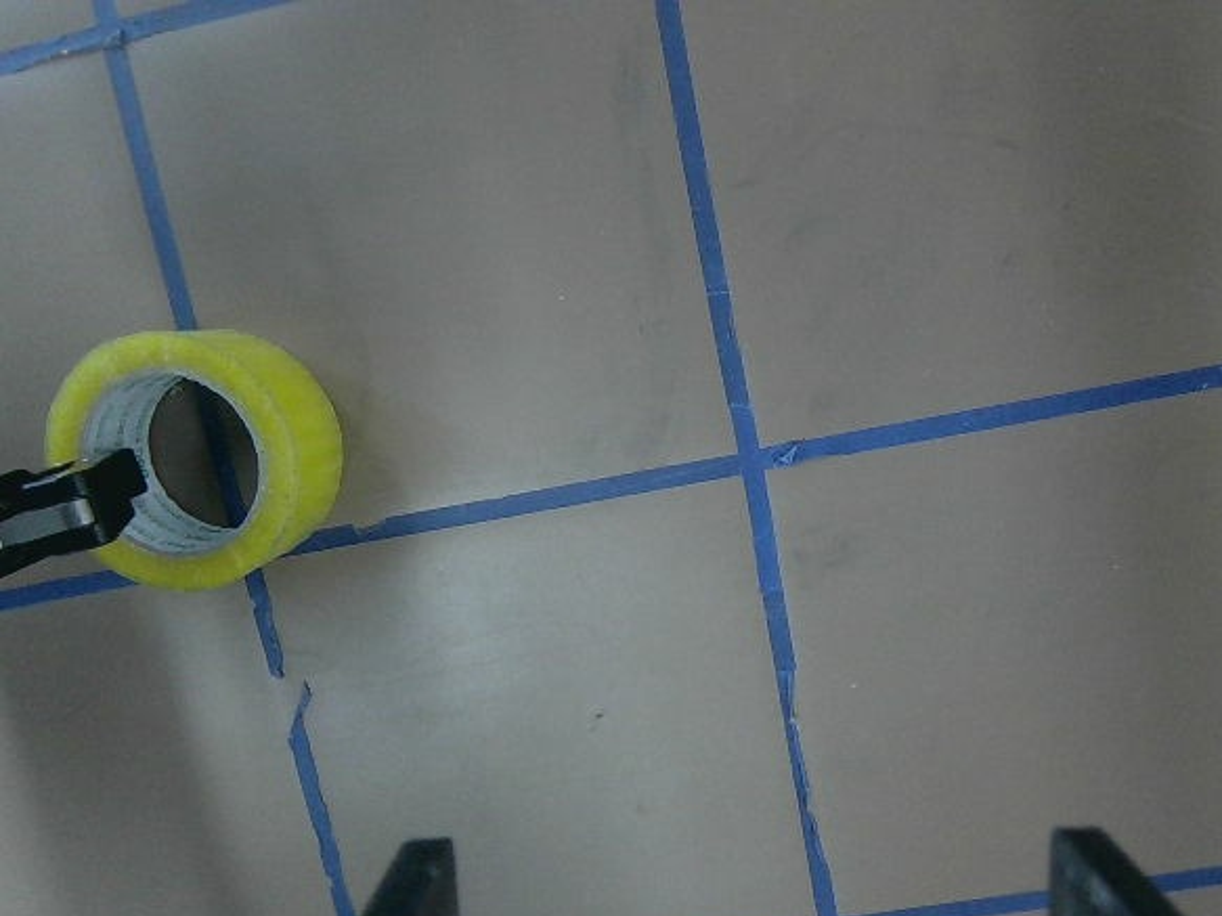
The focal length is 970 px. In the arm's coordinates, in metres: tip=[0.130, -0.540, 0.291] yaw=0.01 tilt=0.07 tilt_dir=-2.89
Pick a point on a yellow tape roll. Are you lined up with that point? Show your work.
Yellow tape roll: at (110, 397)
Going straight down, the gripper lands at: (747, 544)
Offset right in the image ≈ -0.272 m
Offset up in the image ≈ 0.075 m
Image right, in the arm's axes = (cos(yaw), sin(yaw)) = (cos(0.01), sin(0.01)) = (1.000, 0.010)
Image up, in the arm's axes = (-sin(yaw), cos(yaw)) = (-0.010, 1.000)
Move = offset right × image right + offset up × image up = -0.272 × (1.000, 0.010) + 0.075 × (-0.010, 1.000) = (-0.273, 0.072) m
Target = tip + move = (0.130, -0.540) + (-0.273, 0.072) = (-0.143, -0.468) m
Distance to move = √((-0.273)² + 0.072²) = 0.282 m
Lined up (within 0.02 m)? 0.282 ≥ 0.02, so no
